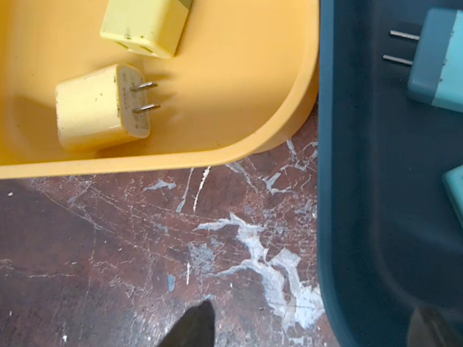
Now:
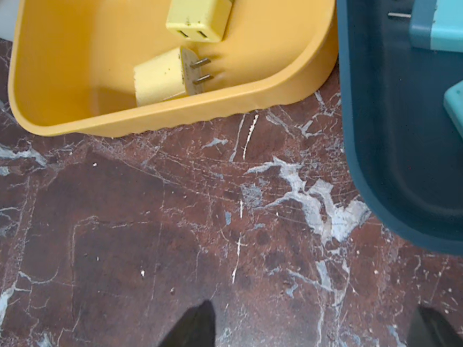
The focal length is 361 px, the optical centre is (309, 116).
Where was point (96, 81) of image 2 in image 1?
[14, 88]
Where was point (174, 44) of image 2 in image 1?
[111, 56]
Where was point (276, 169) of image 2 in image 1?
[234, 229]
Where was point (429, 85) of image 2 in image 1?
[426, 149]
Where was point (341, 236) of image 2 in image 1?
[306, 323]
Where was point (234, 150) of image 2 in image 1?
[183, 198]
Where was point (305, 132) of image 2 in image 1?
[271, 187]
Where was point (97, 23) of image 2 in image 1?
[16, 13]
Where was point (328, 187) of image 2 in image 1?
[294, 259]
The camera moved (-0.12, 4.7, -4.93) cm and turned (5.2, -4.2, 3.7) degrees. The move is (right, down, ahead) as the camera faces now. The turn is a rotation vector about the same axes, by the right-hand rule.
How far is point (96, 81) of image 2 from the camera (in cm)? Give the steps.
In image 1: (14, 88)
Lens distortion: small
Corrected for the turn = (14, 88) rotated by (-5.2, 4.2, -3.7) degrees = (56, 139)
Disparity in y = 139 - 81 = 58 px
Pixels from centre = 139 - 116 = 23 px
Depth = (focal length * move down - pixels from centre * move ahead) / disparity = (361 * 4.7 - 23 * (-4.93)) / 58 = (1696.7 - (-113.39)) / 58 = 1810.09 / 58 = 31.2 cm
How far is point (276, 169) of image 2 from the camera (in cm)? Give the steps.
In image 1: (234, 229)
Lens distortion: small, but non-square pixels can throw off triangulation
Estimated depth: about 25.4 cm
